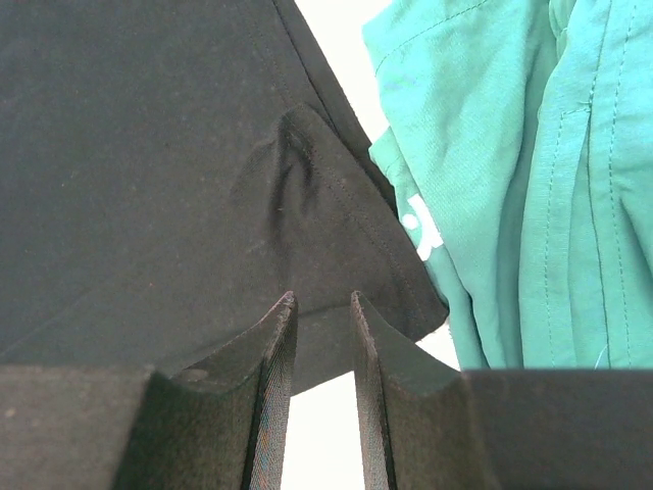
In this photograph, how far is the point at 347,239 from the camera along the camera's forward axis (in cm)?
21.3

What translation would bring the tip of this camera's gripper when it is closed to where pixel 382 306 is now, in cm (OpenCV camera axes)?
(3.1, 1.1, 6.3)

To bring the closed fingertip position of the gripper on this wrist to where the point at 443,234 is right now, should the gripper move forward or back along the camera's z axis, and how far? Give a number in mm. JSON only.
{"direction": "forward", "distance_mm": 23}

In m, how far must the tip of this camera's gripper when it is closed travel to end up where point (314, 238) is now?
0.075

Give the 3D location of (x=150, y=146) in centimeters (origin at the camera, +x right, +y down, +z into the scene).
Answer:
(-11.0, -6.4, 24.9)

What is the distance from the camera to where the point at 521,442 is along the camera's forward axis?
30mm

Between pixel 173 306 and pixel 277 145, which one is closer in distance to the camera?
pixel 277 145

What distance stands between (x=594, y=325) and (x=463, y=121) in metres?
0.097

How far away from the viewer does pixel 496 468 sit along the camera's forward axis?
0.099 ft

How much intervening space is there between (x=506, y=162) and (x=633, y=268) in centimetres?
6.1

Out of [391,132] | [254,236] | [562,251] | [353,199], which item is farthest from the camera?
[254,236]

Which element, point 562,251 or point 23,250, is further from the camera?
point 23,250

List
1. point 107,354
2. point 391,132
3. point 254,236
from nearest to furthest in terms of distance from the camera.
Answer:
1. point 391,132
2. point 254,236
3. point 107,354

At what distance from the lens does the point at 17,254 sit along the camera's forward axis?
30.2 centimetres

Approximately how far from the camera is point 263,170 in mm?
225

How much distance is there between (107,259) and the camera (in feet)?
0.893

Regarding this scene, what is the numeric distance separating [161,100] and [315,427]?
21.7 centimetres

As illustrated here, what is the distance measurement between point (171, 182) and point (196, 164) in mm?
21

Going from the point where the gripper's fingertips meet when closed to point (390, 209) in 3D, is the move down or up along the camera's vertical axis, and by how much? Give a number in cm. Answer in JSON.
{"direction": "up", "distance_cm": 3.9}

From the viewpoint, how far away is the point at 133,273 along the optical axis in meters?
0.266

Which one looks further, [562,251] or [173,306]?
[173,306]

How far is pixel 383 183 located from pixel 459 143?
4.7 cm

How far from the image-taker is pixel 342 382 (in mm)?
227

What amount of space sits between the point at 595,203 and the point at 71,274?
0.316 metres

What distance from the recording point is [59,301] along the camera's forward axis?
293 millimetres

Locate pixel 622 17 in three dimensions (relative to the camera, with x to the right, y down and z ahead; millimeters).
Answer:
(89, -70, 119)

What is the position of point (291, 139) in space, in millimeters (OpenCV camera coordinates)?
(-19, -60, 217)
